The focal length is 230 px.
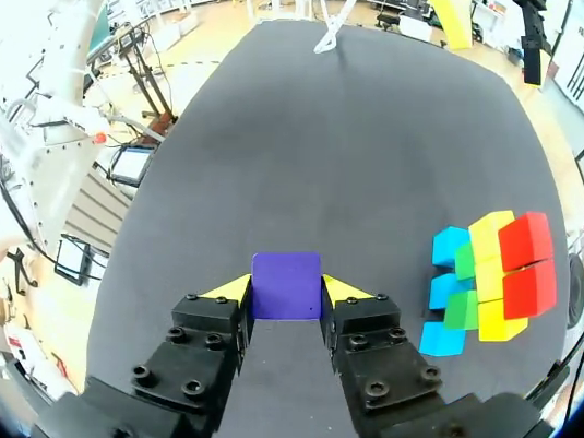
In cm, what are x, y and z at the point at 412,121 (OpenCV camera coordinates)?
(16.1, -12.6, 25.9)

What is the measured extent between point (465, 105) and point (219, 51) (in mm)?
2150

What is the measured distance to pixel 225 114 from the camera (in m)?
0.275

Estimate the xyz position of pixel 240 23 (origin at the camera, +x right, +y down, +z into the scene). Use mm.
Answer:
(-617, -2241, 1913)

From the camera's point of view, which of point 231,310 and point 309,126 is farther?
point 309,126

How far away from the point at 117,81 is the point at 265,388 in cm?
304.4

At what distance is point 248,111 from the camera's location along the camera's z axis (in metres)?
0.274

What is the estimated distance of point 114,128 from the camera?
1359 millimetres

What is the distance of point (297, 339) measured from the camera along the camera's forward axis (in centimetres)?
17.7

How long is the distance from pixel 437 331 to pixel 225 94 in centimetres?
38.1

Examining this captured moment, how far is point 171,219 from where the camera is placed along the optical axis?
222mm

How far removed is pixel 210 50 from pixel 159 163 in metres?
2.171

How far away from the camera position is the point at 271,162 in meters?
0.242

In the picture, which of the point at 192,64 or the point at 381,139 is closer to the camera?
the point at 381,139

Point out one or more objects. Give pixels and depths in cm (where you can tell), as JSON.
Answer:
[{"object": "green cubes", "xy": [462, 310], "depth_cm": 12.8}, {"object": "yellow cubes", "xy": [492, 236]}, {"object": "red cubes", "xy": [527, 240]}, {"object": "blue cubes", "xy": [449, 247], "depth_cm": 16.9}, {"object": "purple cube", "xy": [286, 285], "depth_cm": 9.1}]

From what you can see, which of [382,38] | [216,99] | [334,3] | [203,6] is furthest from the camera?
[203,6]

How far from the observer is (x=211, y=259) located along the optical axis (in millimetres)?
206

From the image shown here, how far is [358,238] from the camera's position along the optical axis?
0.207 metres
